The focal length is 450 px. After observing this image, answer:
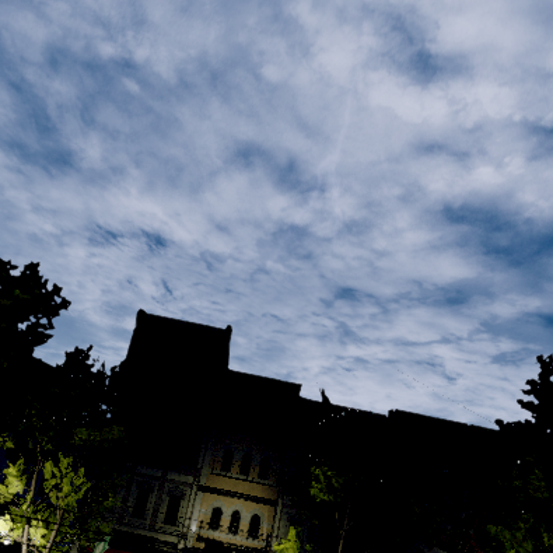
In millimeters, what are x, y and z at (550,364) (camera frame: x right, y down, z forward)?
(5928, 2055, 9978)

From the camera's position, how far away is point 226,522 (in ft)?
69.3

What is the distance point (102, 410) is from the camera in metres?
18.8

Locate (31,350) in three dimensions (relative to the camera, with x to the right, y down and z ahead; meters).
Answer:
(-13.33, 4.29, 23.24)

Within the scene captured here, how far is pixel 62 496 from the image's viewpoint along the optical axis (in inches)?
676

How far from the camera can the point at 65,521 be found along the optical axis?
1831 centimetres

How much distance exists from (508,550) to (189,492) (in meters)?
18.6

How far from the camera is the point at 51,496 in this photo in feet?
57.9

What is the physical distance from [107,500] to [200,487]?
5.24 m

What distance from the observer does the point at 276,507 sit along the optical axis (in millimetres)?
21326

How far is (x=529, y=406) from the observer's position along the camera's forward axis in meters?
8.69

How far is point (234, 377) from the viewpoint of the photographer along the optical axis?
23.9 metres

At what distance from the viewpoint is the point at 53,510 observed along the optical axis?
737 inches

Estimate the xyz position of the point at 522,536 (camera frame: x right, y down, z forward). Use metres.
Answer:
(4.41, 4.79, 7.95)
